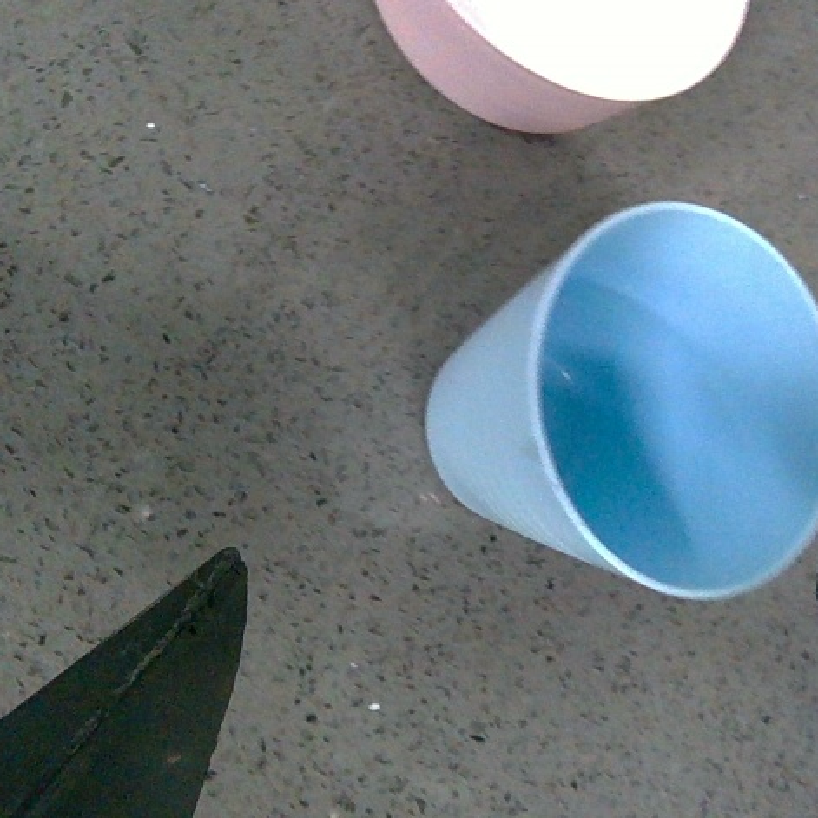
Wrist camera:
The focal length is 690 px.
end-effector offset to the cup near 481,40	left by 6 mm, up by 64 mm, forward by 114 mm
